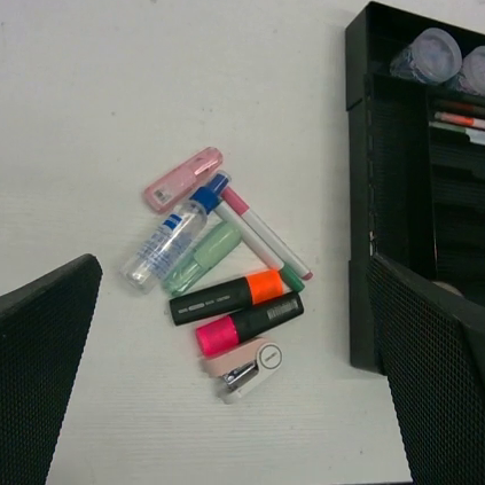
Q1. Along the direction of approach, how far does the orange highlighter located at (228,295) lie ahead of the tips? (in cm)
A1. 13.3 cm.

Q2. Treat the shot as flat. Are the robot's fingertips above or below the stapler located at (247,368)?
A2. Above.

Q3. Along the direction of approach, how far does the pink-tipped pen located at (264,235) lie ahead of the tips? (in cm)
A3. 19.2 cm.

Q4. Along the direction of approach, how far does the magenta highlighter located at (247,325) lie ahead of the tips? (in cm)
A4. 11.2 cm.

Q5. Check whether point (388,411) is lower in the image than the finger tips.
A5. Yes.

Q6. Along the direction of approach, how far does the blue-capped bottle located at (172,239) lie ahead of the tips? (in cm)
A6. 15.8 cm.

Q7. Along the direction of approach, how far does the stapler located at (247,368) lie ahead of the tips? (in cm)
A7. 7.8 cm.

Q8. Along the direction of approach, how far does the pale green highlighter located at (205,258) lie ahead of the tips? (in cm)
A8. 16.0 cm.

